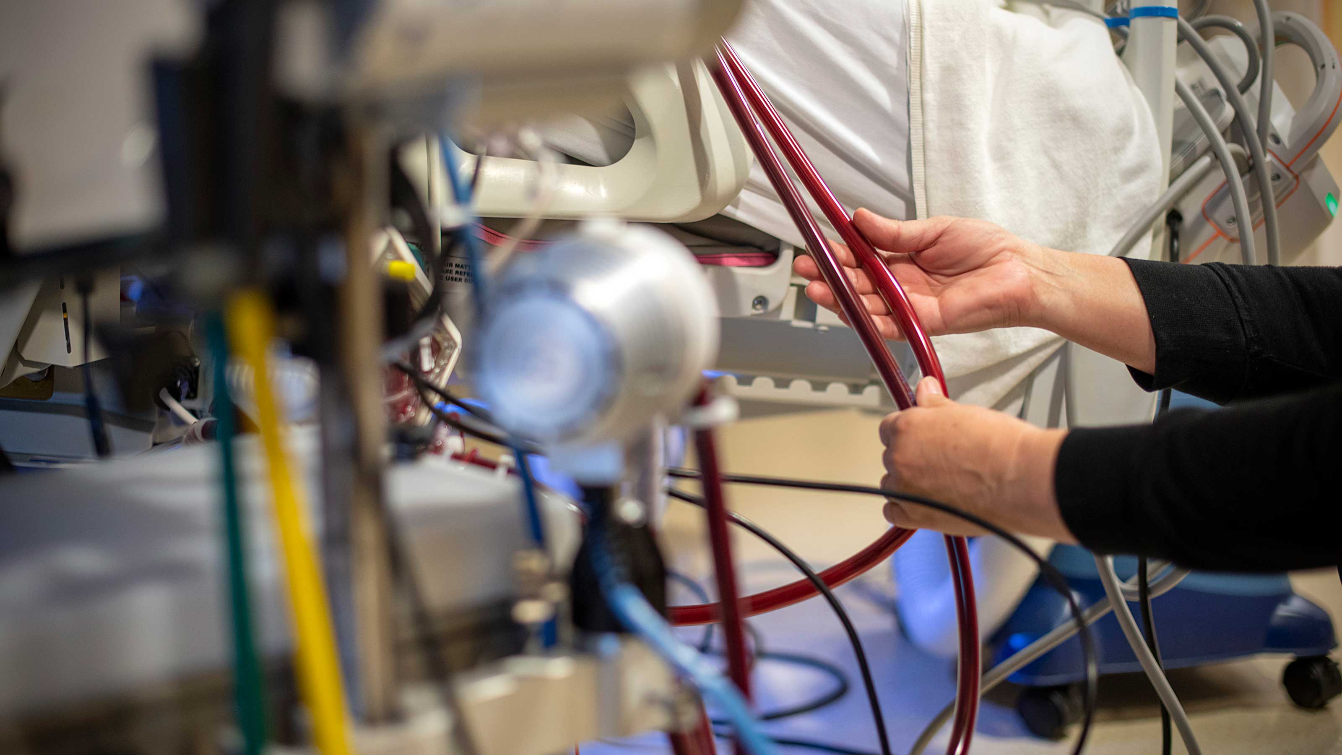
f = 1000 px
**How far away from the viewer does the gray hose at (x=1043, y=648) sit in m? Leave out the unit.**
0.924

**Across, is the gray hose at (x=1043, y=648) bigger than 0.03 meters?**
no

